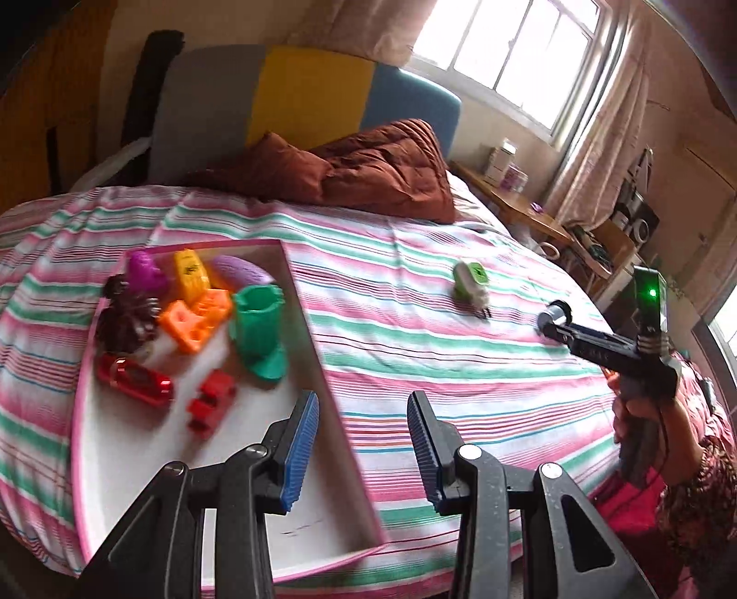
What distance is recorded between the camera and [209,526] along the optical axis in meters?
0.123

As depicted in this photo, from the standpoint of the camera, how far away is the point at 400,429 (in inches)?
8.36

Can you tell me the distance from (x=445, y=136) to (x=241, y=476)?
45.79 inches

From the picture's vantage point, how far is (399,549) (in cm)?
14.6

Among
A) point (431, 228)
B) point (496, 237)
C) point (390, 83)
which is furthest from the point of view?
point (390, 83)

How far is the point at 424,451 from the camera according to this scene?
0.085 meters

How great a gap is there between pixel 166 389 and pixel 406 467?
0.597ft

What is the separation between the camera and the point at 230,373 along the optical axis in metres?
0.203

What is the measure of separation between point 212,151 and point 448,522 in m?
1.092

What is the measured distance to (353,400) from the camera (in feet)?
0.733

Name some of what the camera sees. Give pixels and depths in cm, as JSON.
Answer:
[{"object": "bed", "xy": [414, 368], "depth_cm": 27.0}]

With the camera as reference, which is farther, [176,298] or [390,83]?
[390,83]

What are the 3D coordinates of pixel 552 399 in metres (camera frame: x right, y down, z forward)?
(0.247, 0.101, 0.299)

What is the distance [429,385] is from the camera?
0.260 metres

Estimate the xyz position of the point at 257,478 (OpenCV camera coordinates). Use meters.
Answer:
(-0.030, 0.045, 0.068)

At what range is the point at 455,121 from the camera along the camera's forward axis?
851 mm

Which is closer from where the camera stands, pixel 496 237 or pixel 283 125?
pixel 496 237

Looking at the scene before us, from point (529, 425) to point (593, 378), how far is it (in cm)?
24.4
